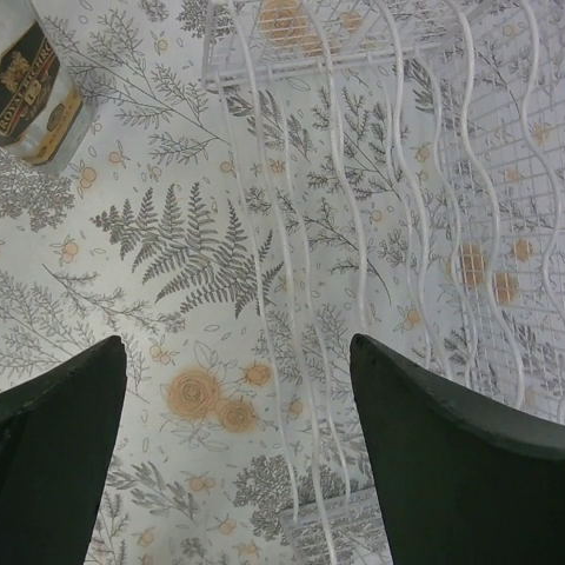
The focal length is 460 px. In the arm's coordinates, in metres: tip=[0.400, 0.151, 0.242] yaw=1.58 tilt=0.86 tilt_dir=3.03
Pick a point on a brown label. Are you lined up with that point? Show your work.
Brown label: pixel (28, 65)
Going straight down, the gripper lands at: (200, 307)
Error right in the image ~ -0.089 m
Error up in the image ~ 0.127 m
Image right, in the arm's axes = (cos(yaw), sin(yaw)) = (cos(1.58), sin(1.58)) = (-0.009, 1.000)
Image up, in the arm's axes = (-sin(yaw), cos(yaw)) = (-1.000, -0.009)
Move = error right * image right + error up * image up = -0.089 * (-0.009, 1.000) + 0.127 * (-1.000, -0.009) = (-0.126, -0.090) m
New position = tip + move = (0.400, 0.151) + (-0.126, -0.090) = (0.274, 0.061) m
Distance to move = sqrt((-0.126)**2 + (-0.090)**2) = 0.155 m
Lined up (within 0.02 m)? 0.155 >= 0.02, so no
